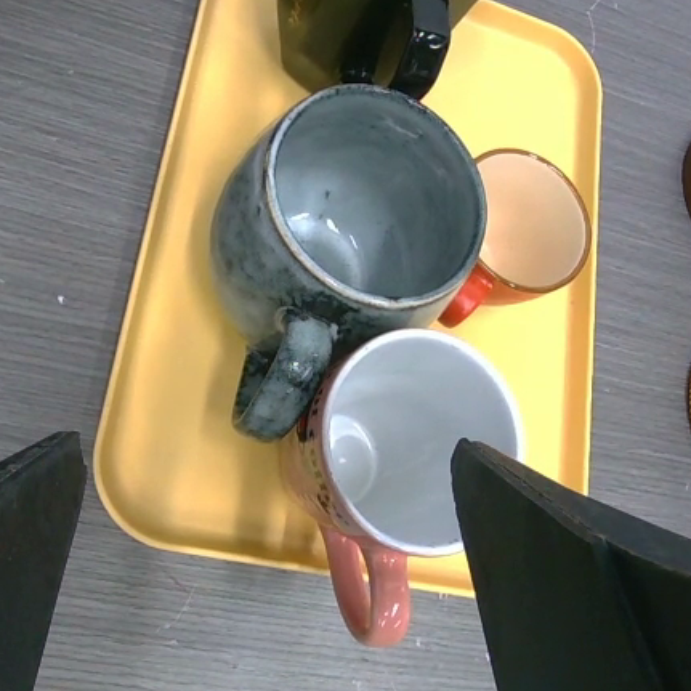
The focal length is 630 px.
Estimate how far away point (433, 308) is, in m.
0.21
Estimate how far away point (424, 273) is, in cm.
23.7
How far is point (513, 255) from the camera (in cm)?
25.8
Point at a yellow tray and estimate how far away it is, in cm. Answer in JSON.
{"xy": [191, 488], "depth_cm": 25.5}
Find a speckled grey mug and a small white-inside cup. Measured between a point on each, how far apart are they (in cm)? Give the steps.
Speckled grey mug: pixel (348, 226), depth ~ 28.2 cm
Small white-inside cup: pixel (416, 391), depth ~ 23.1 cm
Offset across the image ~ 7.5 cm
Depth offset = 28.2 - 23.1 = 5.1 cm
Total distance = sqrt(offset across the image**2 + depth offset**2) = sqrt(7.5**2 + 5.1**2) = 9.1 cm
